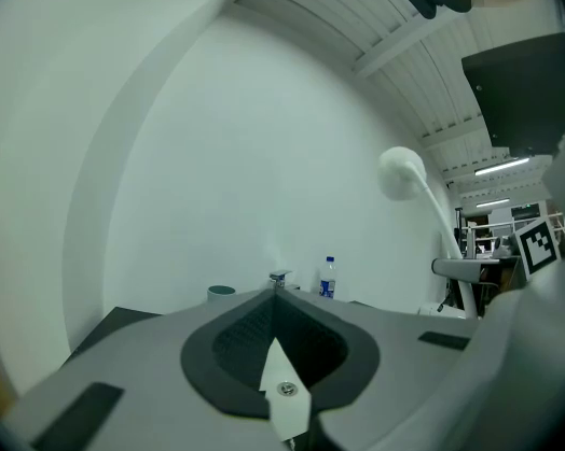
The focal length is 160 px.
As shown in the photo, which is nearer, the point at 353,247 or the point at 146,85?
the point at 146,85

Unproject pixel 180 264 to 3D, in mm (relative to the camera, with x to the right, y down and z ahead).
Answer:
(-317, 128, 457)

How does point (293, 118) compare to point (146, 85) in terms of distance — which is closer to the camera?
point (146, 85)

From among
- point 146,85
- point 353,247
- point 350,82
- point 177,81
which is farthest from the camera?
point 350,82

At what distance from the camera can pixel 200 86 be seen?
0.469 metres

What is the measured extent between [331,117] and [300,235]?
730mm

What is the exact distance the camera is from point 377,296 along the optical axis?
97.6cm

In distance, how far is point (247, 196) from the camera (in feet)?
1.882

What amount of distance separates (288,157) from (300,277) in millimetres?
516

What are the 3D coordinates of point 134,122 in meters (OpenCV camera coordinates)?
(-0.456, -0.309, 0.328)

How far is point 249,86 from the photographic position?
578 millimetres

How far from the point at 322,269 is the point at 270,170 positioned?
0.500m

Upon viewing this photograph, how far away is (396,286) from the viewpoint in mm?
1111

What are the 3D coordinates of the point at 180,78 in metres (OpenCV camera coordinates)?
(-0.405, -0.582, 0.425)

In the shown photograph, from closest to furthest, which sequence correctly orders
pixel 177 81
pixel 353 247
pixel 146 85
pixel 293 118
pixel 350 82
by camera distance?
pixel 146 85 → pixel 177 81 → pixel 293 118 → pixel 353 247 → pixel 350 82

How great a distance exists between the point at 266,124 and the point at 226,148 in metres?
0.223

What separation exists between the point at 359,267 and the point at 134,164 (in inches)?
43.91

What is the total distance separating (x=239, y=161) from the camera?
0.560m

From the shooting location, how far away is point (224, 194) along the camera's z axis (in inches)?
20.96

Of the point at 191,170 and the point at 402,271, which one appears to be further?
the point at 402,271

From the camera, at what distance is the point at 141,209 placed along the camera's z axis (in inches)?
15.61

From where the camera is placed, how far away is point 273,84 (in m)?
0.640

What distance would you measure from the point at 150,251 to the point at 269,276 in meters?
0.414
